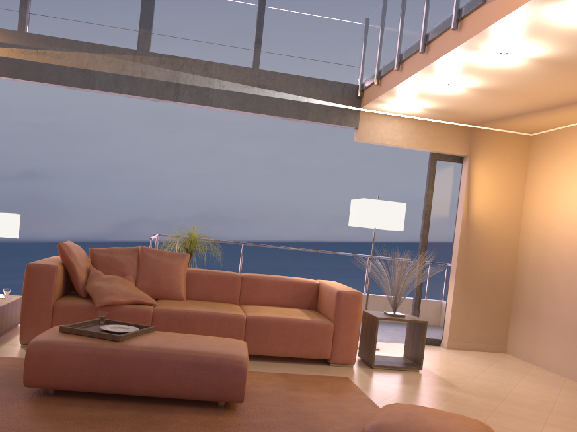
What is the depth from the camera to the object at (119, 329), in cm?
379.2
